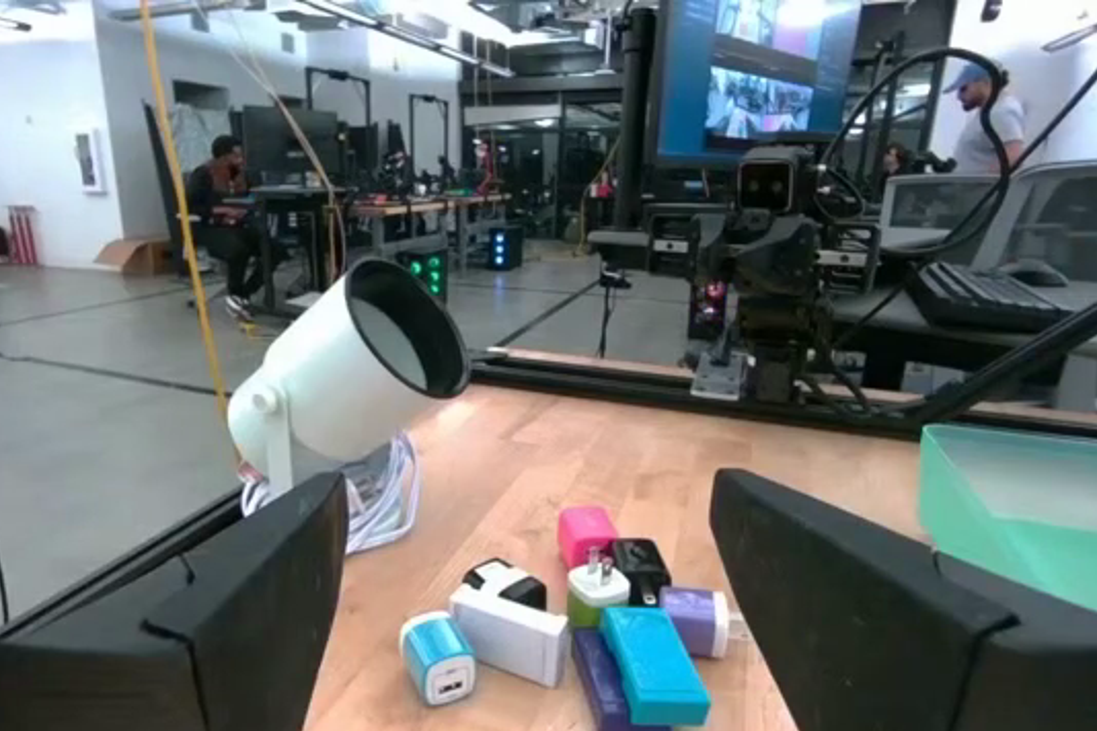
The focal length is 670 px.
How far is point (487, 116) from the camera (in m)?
5.87
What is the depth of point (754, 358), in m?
0.72
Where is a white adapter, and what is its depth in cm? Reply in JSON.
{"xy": [516, 635], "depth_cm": 34.3}
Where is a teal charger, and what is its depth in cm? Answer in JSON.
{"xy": [668, 697], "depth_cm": 29.8}
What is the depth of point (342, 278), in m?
0.42
